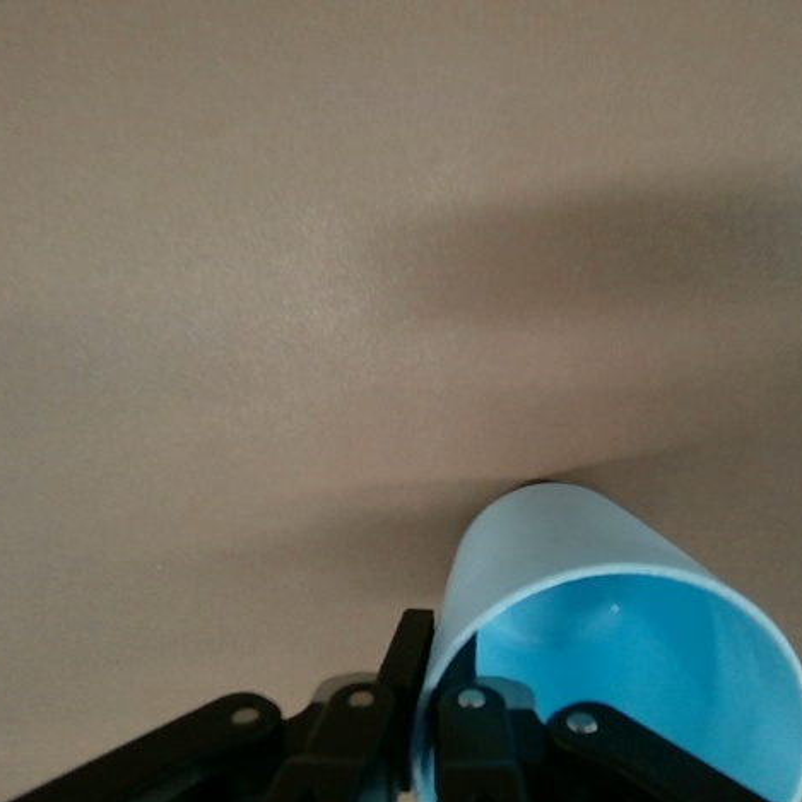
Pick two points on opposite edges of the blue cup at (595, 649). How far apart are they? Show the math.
Physical size ≈ 7.2 cm
Endpoints: (432, 653), (789, 645)
Size in pixels = √((789 - 432)² + (653 - 645)²) = 357 px
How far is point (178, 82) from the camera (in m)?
0.180
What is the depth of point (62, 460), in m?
0.205
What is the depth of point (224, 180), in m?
0.185
